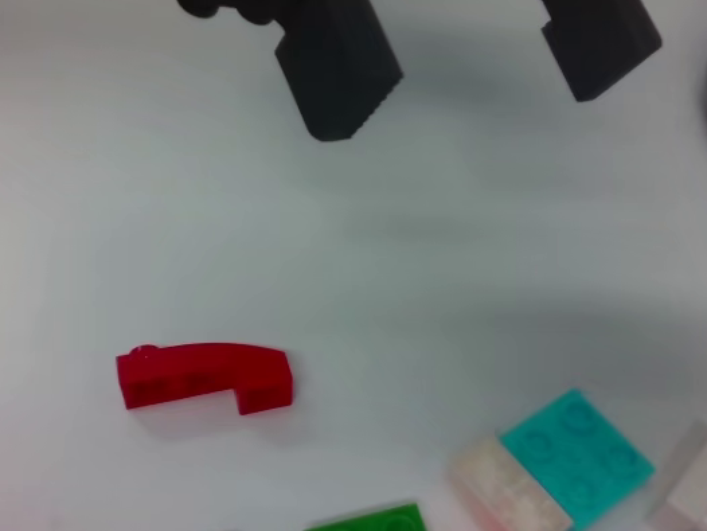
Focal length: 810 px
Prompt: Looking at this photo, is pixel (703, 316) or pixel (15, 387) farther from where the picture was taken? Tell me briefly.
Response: Probably pixel (703, 316).

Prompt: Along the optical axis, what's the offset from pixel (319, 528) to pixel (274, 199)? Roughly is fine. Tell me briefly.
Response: 8 centimeters farther.

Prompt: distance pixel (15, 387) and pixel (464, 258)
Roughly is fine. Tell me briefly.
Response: ~14 centimeters

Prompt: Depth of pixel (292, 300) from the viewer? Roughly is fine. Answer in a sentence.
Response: It's 26 centimeters away.

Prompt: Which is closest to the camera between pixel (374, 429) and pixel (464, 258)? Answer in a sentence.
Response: The nearer one is pixel (374, 429).

